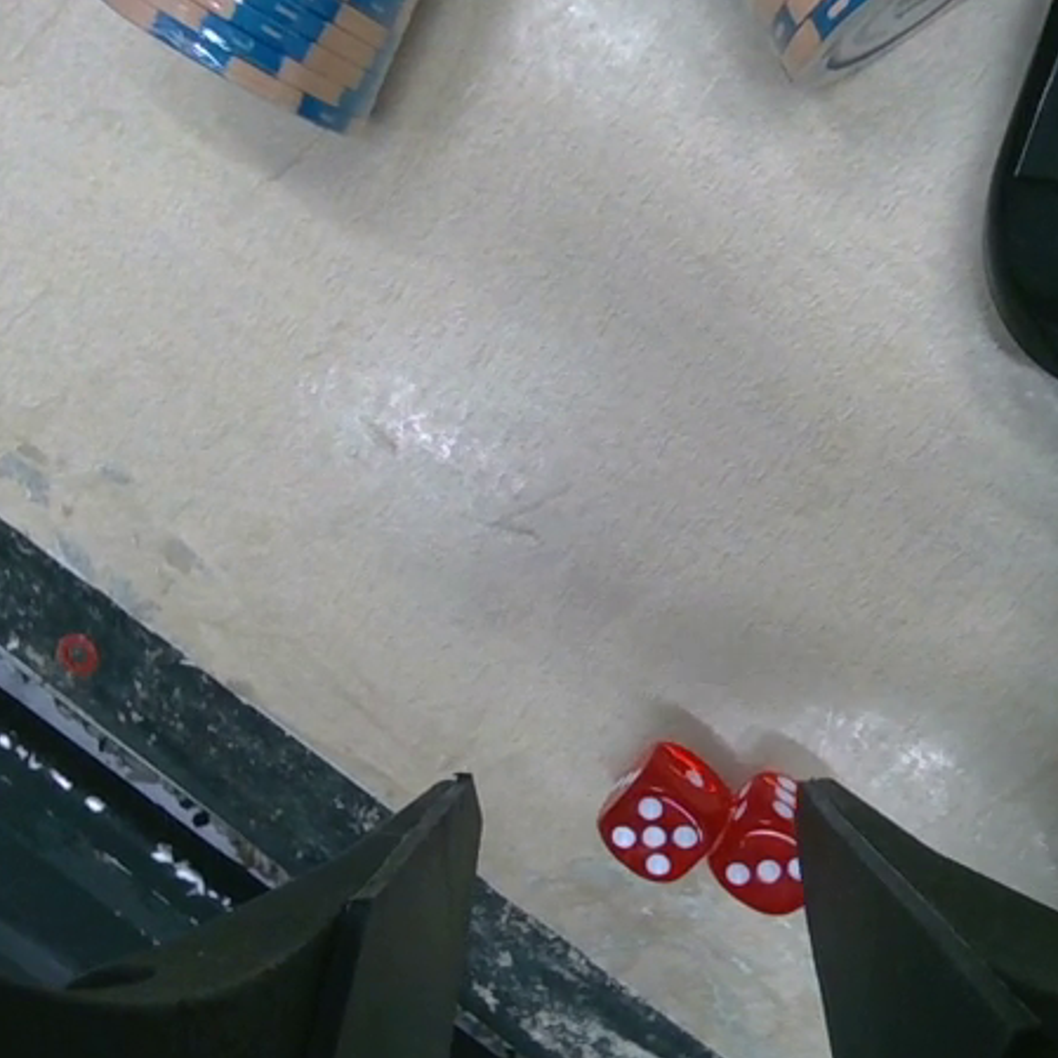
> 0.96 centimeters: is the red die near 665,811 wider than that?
Yes
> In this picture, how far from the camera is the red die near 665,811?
0.174 meters
